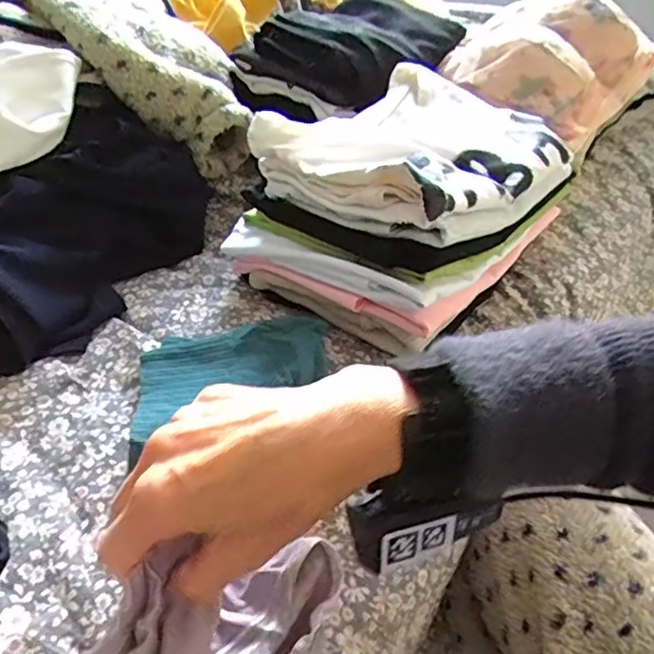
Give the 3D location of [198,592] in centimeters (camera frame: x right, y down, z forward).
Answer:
(-5.7, 11.8, 27.4)

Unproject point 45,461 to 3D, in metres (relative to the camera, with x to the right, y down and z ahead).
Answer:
(-0.203, 0.097, 0.445)

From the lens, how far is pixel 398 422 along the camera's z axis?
0.247 metres

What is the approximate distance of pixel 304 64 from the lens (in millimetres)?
658

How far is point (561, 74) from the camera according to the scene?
25.31 inches

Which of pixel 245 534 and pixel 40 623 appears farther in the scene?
pixel 40 623

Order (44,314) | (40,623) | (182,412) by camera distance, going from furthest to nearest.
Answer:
(44,314) > (40,623) > (182,412)

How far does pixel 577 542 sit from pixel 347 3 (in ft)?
2.307

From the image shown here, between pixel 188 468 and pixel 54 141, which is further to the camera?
pixel 54 141

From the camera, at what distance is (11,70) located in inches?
22.65

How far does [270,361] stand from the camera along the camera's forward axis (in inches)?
18.47

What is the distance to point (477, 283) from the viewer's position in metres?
0.521

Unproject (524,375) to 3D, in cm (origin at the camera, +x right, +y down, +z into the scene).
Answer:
(8.1, 2.0, 25.1)

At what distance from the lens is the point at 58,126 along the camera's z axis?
0.575 m

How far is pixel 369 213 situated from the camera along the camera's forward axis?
0.475 meters

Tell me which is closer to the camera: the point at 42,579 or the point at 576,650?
the point at 42,579

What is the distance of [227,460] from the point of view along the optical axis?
0.251m

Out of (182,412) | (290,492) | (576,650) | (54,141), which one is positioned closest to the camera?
(290,492)

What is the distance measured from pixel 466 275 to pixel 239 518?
1.033 feet

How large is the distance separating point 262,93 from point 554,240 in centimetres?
36.8

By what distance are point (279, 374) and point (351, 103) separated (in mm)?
349

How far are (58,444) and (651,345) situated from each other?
0.395 metres

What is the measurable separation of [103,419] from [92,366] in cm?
6.2
